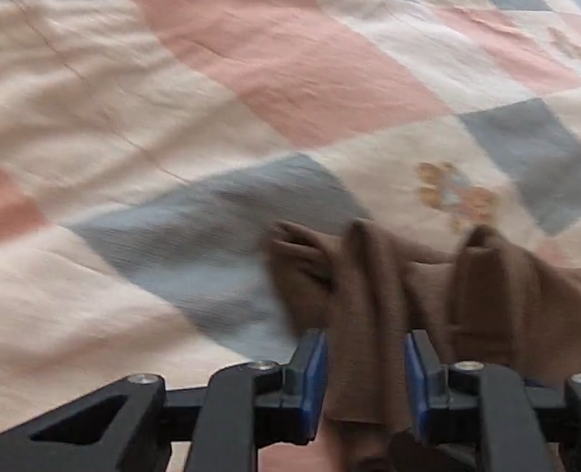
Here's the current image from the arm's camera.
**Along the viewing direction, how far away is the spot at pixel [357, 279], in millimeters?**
254 mm.

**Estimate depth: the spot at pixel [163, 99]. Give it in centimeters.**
27.2 cm.

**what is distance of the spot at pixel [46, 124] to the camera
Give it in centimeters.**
23.1 cm.

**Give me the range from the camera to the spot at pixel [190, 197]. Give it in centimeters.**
26.1 cm.

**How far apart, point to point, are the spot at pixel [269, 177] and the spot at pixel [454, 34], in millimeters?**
265 mm.

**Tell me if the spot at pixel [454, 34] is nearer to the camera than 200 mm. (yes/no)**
No.

